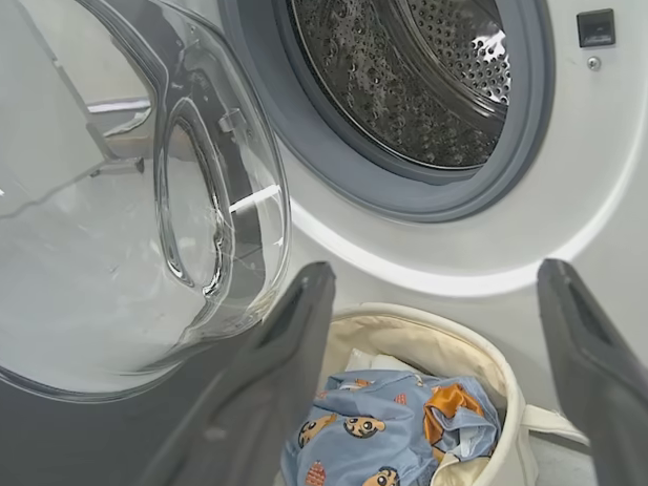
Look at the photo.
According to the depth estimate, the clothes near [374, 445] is 0.42 meters from the camera.
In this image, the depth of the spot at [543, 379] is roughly 0.48 meters.
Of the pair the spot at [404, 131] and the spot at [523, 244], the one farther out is the spot at [404, 131].
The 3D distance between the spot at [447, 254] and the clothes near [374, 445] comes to 0.18 meters.
